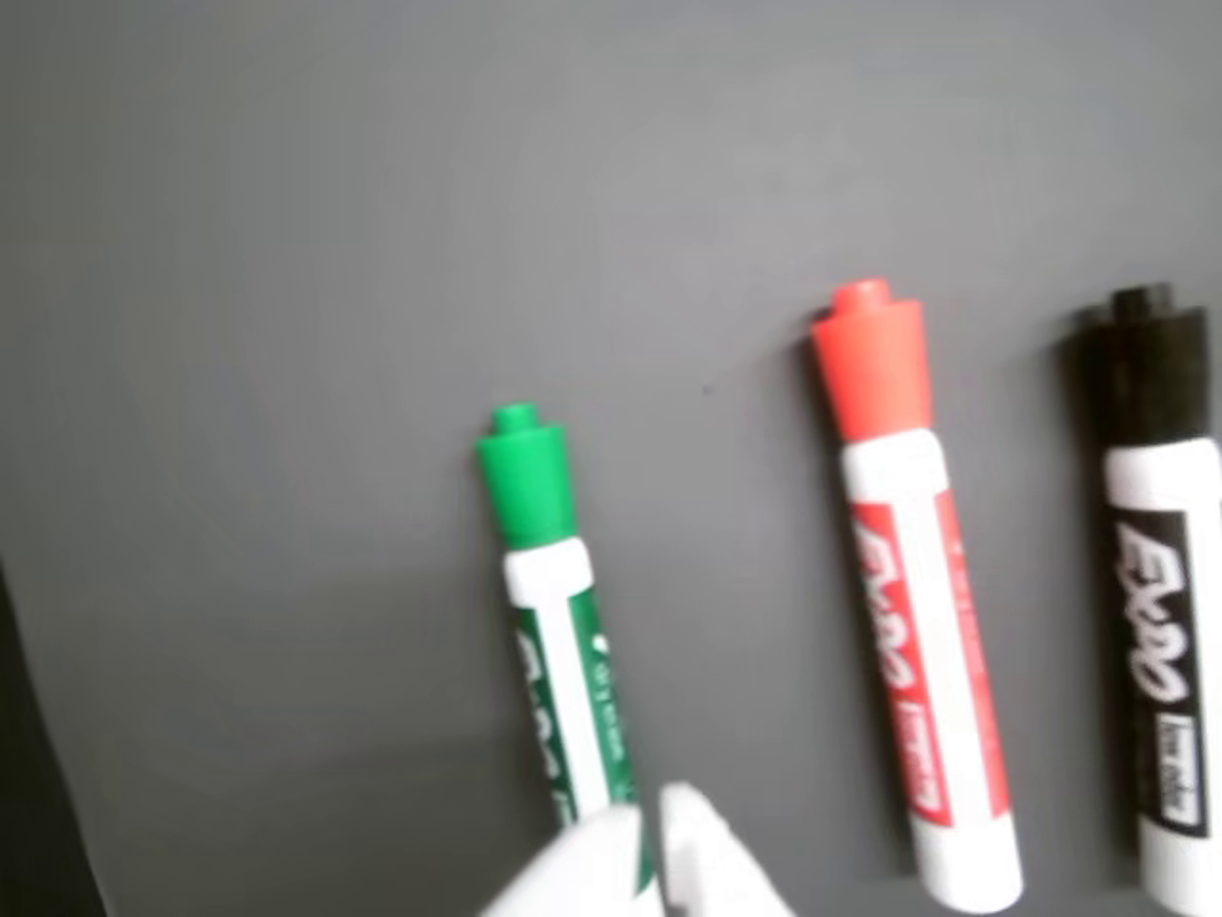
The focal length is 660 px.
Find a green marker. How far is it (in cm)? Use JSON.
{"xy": [548, 574], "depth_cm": 13.7}
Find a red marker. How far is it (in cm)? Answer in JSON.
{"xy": [871, 335], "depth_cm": 12.5}
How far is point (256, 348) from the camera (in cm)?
15.9
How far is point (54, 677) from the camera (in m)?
0.18
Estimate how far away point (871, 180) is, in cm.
13.9
